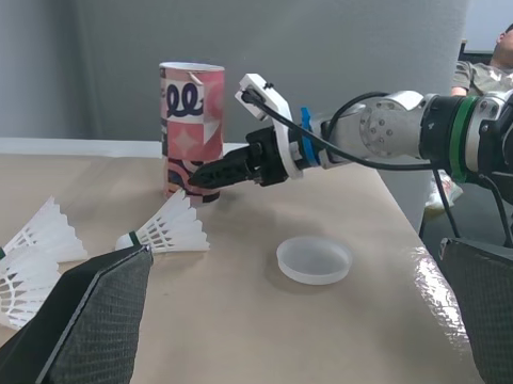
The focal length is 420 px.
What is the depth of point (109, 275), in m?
0.075
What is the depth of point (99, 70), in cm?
97.3
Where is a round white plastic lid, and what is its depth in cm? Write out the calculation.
Position in the image: (315, 260)
Edge pixels: (278, 260), (352, 260)
Apparent size = 352 - 278 = 74 px
Real size ≈ 6.6 cm
Distance from the camera = focal length × real size / apparent size = 420 × 6.6 / 74 = 37.5 cm
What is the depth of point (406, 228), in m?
0.441
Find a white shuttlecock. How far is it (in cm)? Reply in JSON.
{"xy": [9, 294], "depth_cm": 27.8}
